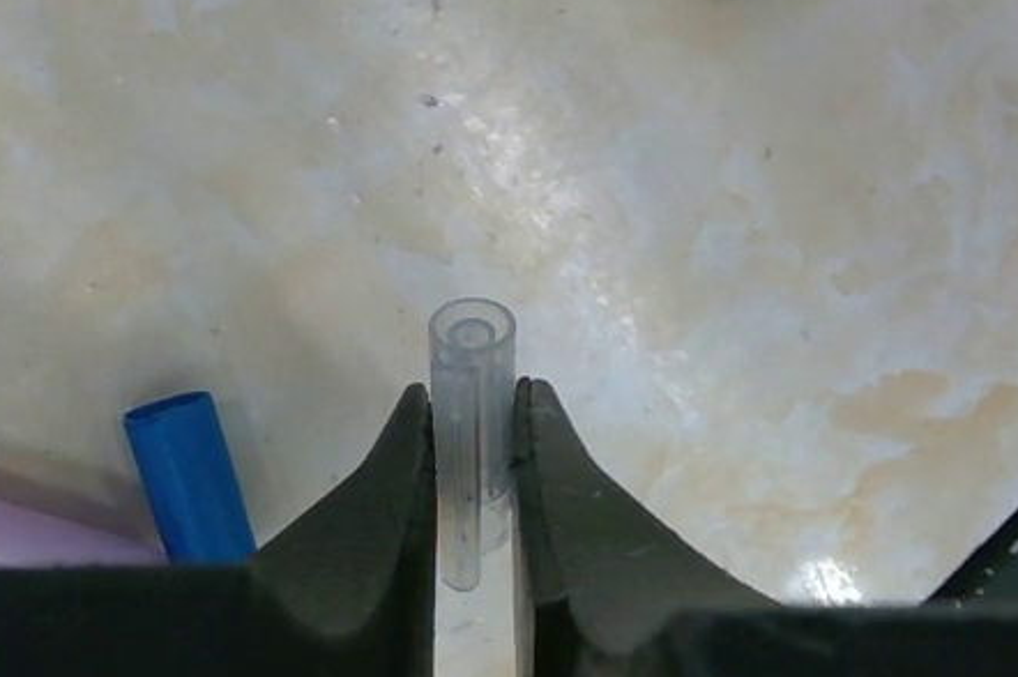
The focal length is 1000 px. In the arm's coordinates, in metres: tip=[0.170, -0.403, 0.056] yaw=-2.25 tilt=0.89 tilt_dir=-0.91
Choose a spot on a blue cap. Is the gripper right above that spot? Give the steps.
Blue cap: at (171, 427)
Going straight down, the gripper lands at: (421, 374)
Error right in the image ~ -0.045 m
Error up in the image ~ -0.006 m
Image right, in the arm's axes = (cos(yaw), sin(yaw)) = (cos(-2.25), sin(-2.25)) = (-0.628, -0.778)
Image up, in the arm's axes = (-sin(yaw), cos(yaw)) = (0.778, -0.628)
Move = error right * image right + error up * image up = -0.045 * (-0.628, -0.778) + (-0.006) * (0.778, -0.628) = (0.024, 0.039) m
Goal = tip + move = (0.170, -0.403) + (0.024, 0.039) = (0.194, -0.364) m
Length of the move = sqrt(0.024**2 + 0.039**2) = 0.046 m
Lined up (within 0.02 m)? 0.046 >= 0.02, so no
